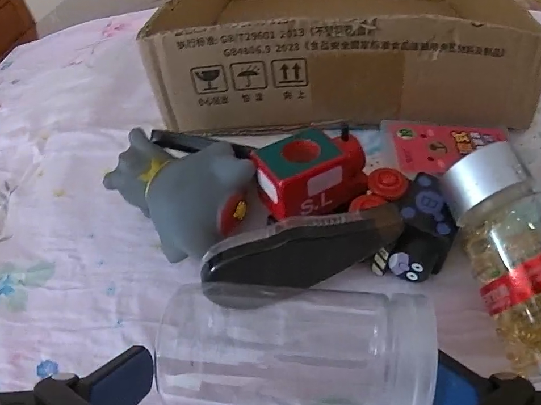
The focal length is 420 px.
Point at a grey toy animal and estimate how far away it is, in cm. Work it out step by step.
Position in the image: (192, 198)
Edge pixels: (143, 213), (226, 143)
Size in pixels = √((226 - 143)² + (213 - 143)²) = 109 px
Actual size ≈ 5.1 cm
Distance from the camera = focal length × actual size / size in pixels = 420 × 5.1 / 109 = 19.7 cm
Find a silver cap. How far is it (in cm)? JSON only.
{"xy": [489, 170], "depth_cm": 14.8}
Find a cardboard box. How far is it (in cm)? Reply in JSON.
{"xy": [302, 34], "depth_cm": 20.7}
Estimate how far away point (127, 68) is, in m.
0.338
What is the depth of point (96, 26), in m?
0.419
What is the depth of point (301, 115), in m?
0.252
